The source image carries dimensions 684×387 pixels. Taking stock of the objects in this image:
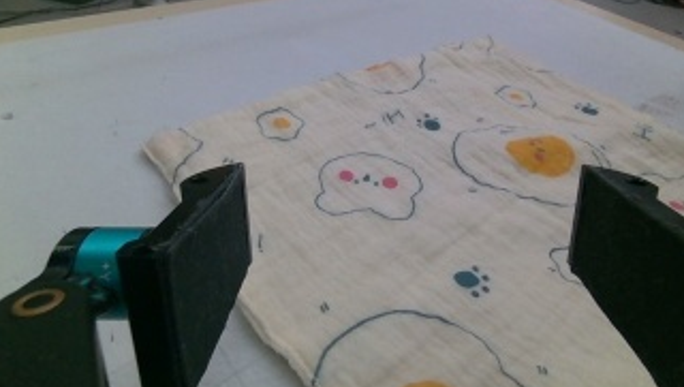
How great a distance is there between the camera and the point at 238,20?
0.371 m

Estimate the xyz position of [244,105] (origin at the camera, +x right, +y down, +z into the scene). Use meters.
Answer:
(-0.058, -0.053, 0.280)

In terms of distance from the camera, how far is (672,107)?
33.0cm

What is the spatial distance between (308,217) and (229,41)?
18.8 centimetres

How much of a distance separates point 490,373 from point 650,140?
0.222 metres

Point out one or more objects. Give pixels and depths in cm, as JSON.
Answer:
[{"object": "cloth", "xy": [469, 236], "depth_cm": 21.5}]

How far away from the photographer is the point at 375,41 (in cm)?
36.6

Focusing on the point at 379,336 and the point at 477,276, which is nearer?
the point at 379,336

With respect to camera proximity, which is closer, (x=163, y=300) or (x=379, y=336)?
(x=163, y=300)

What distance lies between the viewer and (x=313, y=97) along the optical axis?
29.4 cm

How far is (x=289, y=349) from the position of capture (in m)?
0.168

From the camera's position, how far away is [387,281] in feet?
0.632

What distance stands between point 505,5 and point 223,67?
1.036 ft

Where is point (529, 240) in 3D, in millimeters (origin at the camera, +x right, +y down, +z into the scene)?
(89, 22, 216)

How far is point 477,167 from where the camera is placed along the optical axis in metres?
0.255

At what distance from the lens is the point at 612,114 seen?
0.316 meters

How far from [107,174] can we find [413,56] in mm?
231

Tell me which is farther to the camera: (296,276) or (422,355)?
(296,276)
